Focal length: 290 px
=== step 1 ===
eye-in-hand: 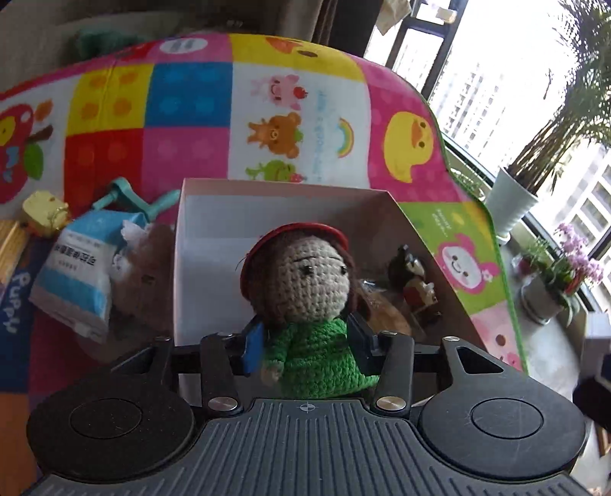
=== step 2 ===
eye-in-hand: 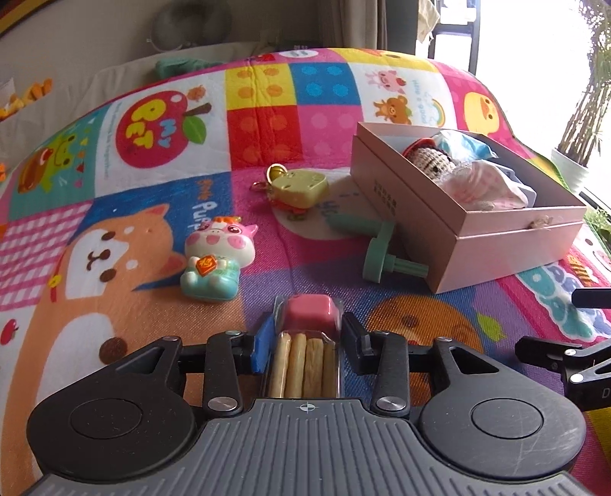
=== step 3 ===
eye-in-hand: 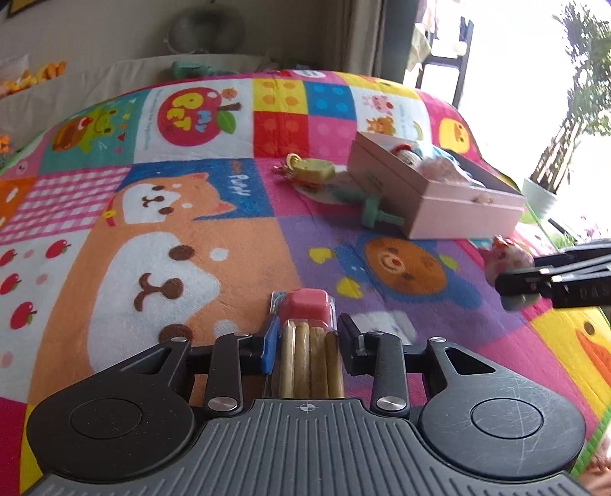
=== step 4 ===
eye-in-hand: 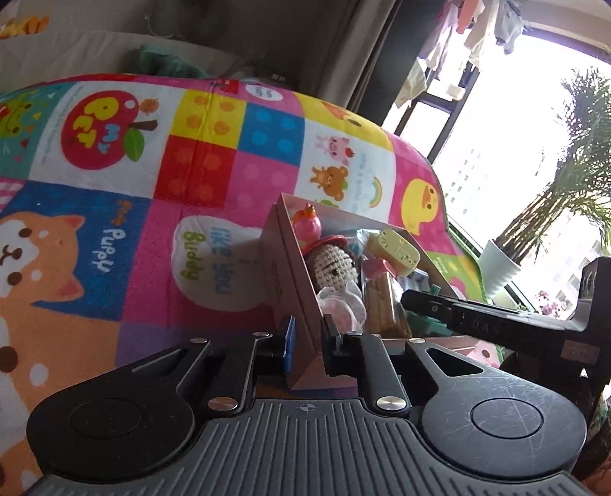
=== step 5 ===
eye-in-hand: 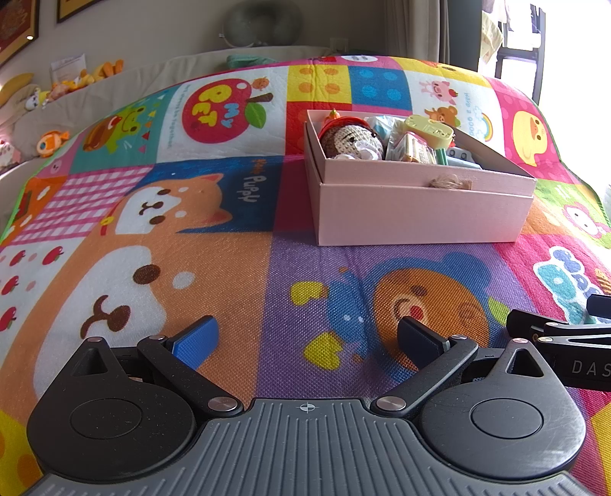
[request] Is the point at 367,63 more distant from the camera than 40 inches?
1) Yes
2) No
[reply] 2) No
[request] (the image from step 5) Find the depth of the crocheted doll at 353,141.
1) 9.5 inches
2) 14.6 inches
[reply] 1) 9.5 inches
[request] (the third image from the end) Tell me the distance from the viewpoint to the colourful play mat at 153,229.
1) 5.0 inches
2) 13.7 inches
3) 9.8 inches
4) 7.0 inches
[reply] 3) 9.8 inches
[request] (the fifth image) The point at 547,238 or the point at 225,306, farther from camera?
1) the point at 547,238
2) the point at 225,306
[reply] 1) the point at 547,238
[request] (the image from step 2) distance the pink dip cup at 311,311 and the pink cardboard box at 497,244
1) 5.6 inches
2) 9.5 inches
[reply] 1) 5.6 inches
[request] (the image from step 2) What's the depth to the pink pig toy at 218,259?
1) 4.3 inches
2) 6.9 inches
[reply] 2) 6.9 inches
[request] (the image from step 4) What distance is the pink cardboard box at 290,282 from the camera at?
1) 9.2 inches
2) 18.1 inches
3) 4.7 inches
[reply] 1) 9.2 inches
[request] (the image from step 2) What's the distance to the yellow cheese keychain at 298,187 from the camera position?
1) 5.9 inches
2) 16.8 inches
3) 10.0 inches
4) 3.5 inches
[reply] 3) 10.0 inches
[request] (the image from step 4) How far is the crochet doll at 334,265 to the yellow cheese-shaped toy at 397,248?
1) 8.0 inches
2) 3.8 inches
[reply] 2) 3.8 inches
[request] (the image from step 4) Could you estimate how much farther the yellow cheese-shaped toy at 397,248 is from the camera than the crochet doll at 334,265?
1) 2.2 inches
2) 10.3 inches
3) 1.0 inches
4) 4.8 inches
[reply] 1) 2.2 inches
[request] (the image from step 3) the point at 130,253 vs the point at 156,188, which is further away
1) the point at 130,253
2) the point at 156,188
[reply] 2) the point at 156,188
